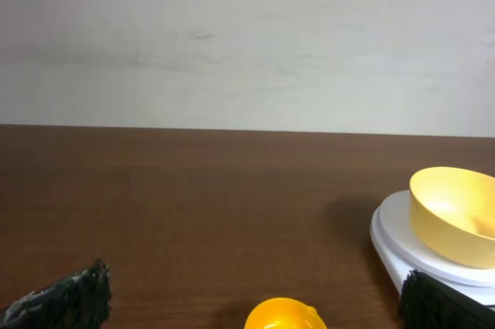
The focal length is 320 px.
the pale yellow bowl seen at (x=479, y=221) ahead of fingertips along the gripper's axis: 210 millimeters
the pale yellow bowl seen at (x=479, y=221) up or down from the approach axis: down
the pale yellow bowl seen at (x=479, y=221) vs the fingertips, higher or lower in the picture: higher
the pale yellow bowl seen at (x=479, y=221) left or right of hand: right
